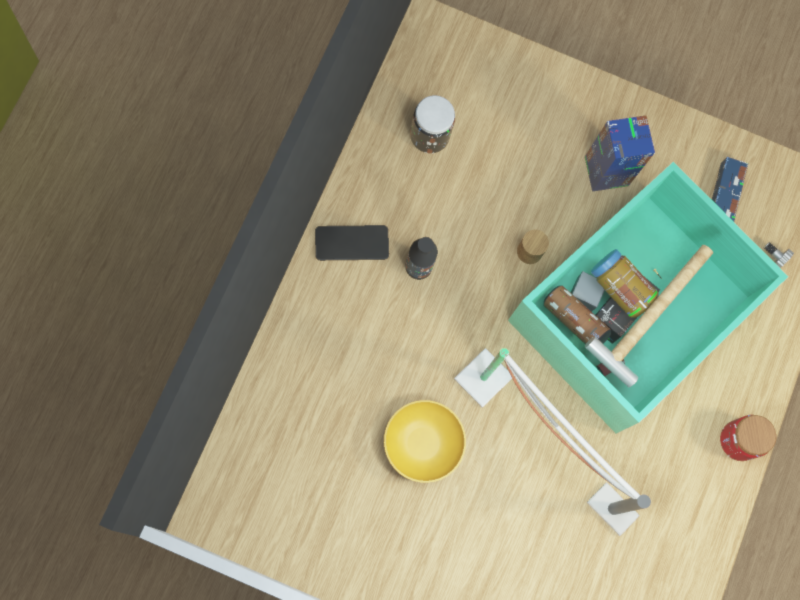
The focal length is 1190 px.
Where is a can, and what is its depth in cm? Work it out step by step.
Position in the image: (575, 315)
Edges: (550, 293), (604, 342)
Span in pixels = √((604 - 550)² + (342 - 293)²) = 73 px
Actual span ≈ 13.8 cm
Distance from the camera = focal length × actual span / span in pixels = 1190 × 13.8 / 73 = 225.0 cm
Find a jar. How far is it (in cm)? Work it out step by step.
Position in the image: (748, 437)
Edges: (721, 446), (774, 429)
Span in pixels = √((774 - 721)² + (446 - 429)²) = 56 px
Actual span ≈ 10.6 cm
Distance from the camera = focal length × actual span / span in pixels = 1190 × 10.6 / 56 = 225.2 cm
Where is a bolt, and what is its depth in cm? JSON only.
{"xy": [778, 254], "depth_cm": 235.4}
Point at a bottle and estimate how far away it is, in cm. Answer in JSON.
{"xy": [421, 258], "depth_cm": 220.4}
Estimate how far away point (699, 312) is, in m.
2.347
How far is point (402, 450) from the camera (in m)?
2.244
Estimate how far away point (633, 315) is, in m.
2.214
